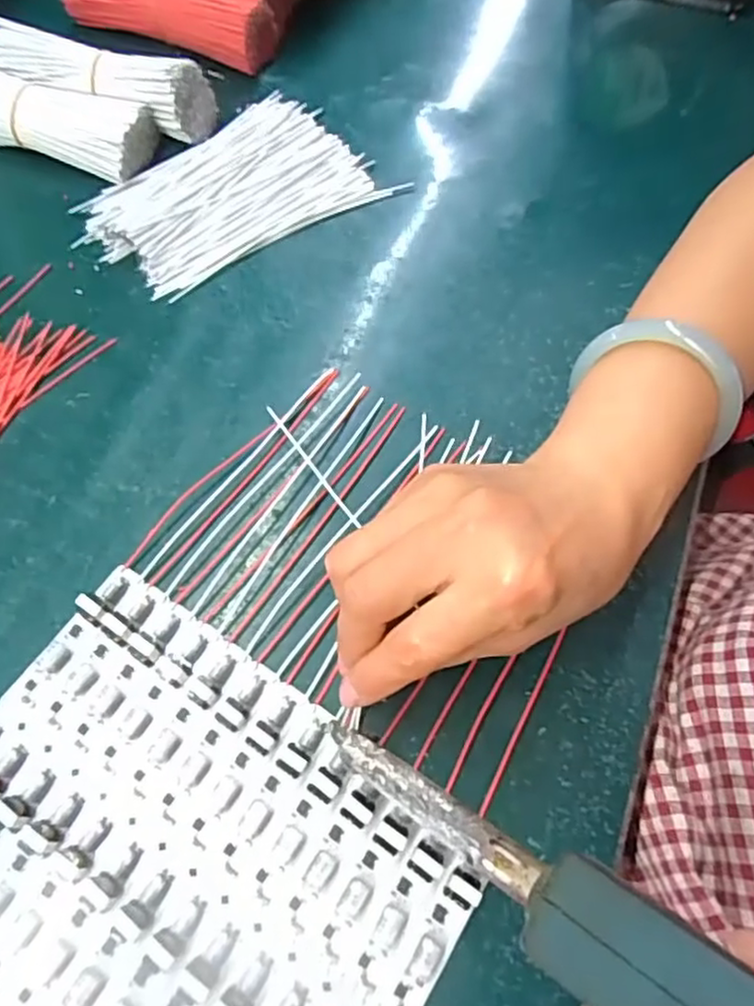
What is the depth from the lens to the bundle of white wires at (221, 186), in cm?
39.2
